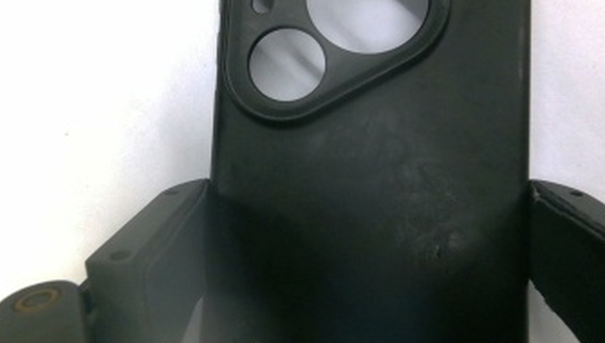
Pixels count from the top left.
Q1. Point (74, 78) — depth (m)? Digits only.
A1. 0.112

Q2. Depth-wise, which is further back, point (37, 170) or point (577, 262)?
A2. point (37, 170)

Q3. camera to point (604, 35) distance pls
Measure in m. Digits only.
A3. 0.101

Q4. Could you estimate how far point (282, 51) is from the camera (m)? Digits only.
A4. 0.088

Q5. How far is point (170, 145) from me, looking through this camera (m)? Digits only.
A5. 0.108

